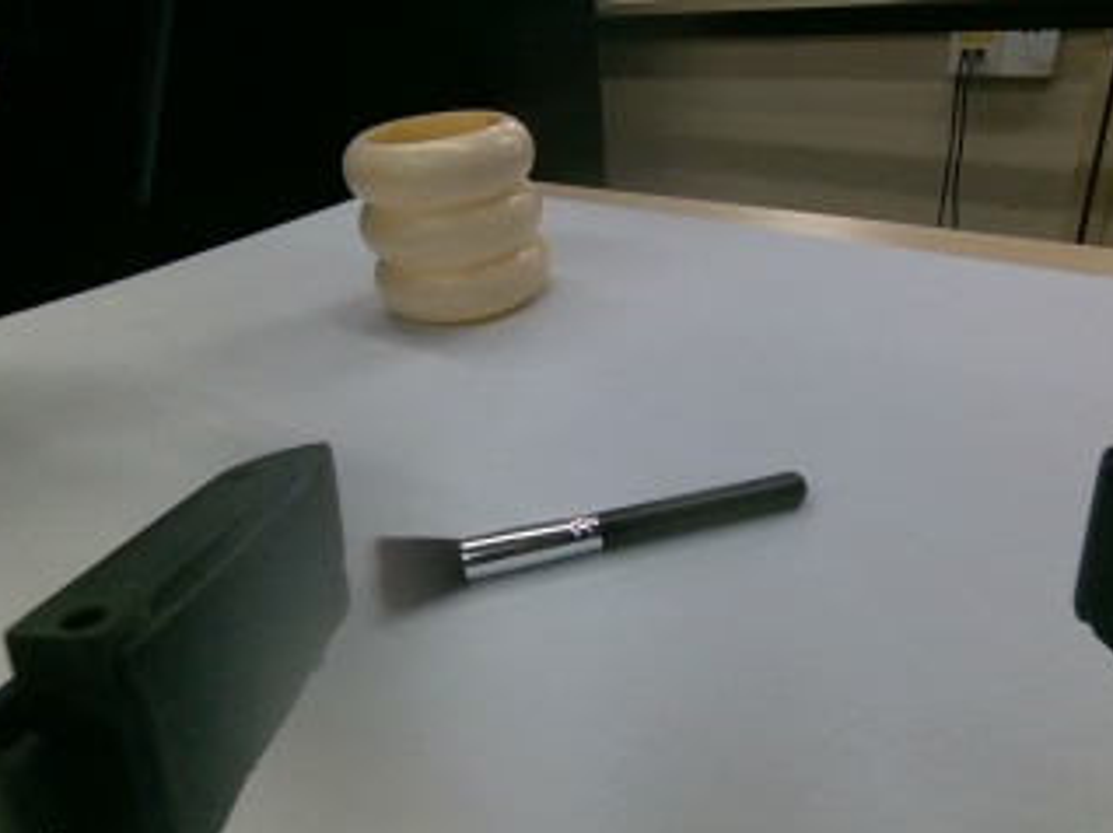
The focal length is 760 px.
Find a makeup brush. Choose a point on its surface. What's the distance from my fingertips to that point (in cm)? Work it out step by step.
Where the fingertips would meet: at (699, 463), depth ≈ 11.2 cm
Makeup brush: at (432, 565), depth ≈ 24.9 cm
Ahead = object depth - fingertip depth = 24.9 - 11.2 = 13.7 cm
Right of the fingertips ≈ -7.7 cm
Down from the fingertips ≈ 4.1 cm
Total distance = √(ahead² + right² + down²) = √(13.7² + (-7.7)² + 4.1²) = 16.2 cm
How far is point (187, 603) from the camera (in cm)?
6.1
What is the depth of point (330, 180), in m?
1.064
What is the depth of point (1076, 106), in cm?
129.1
